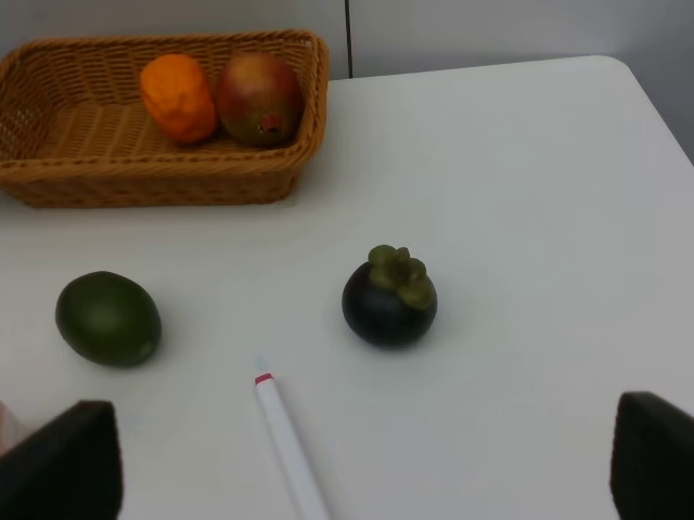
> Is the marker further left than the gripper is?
Yes
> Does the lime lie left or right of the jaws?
Left
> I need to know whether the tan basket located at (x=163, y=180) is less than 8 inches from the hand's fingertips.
No
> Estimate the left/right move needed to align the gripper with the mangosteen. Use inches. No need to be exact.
1 inch to the right
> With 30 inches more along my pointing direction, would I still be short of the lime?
No
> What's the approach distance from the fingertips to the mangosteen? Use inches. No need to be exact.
10 inches
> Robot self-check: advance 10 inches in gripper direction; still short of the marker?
No
